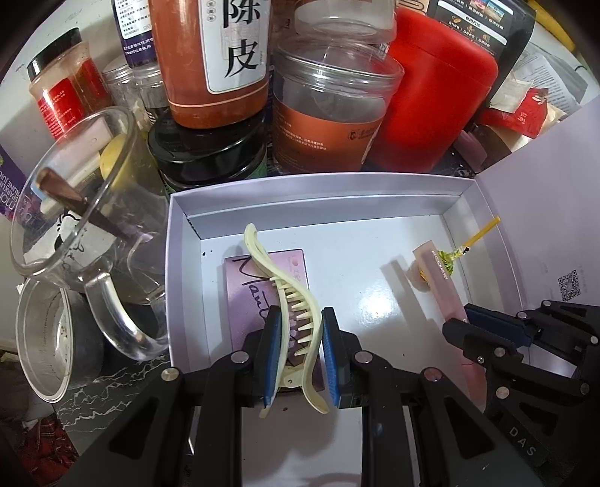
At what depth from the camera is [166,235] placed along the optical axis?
0.103 m

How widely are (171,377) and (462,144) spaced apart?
1.178ft

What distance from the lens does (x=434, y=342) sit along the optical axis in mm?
146

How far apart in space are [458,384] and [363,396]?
143 mm

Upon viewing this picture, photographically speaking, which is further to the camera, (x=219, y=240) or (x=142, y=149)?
(x=219, y=240)

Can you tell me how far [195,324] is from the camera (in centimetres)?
11.7

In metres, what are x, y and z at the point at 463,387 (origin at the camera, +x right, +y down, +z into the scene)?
(0.137, 0.112, 0.131)

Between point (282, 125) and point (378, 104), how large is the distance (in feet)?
0.206

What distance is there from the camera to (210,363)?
125 mm

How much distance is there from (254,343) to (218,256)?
81mm

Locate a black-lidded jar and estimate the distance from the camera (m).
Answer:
[210,157], 0.103 m

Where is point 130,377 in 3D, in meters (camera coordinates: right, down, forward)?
(-0.124, 0.092, 0.117)

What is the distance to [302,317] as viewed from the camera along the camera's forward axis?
4.42 inches

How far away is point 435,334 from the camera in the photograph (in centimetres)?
14.8

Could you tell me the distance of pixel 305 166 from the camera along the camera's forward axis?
6.19 inches

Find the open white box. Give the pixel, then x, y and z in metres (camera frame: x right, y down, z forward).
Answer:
(311,191), at (0.007, -0.037, 0.132)

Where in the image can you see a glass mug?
(82,209)

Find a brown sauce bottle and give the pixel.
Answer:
(213, 60)

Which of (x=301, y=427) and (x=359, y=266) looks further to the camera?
(x=359, y=266)

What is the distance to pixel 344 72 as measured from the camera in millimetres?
90

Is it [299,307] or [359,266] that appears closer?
[299,307]

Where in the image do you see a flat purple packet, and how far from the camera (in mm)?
[247, 284], 133 mm
